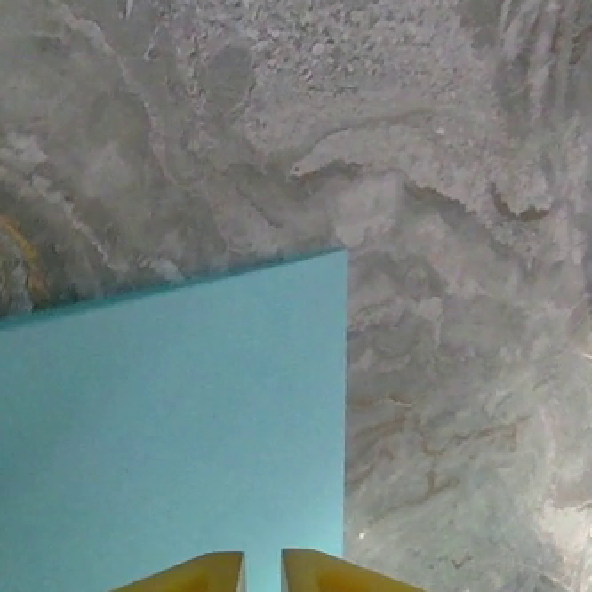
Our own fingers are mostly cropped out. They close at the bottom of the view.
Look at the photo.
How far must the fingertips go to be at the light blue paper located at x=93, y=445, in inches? ~1.6in
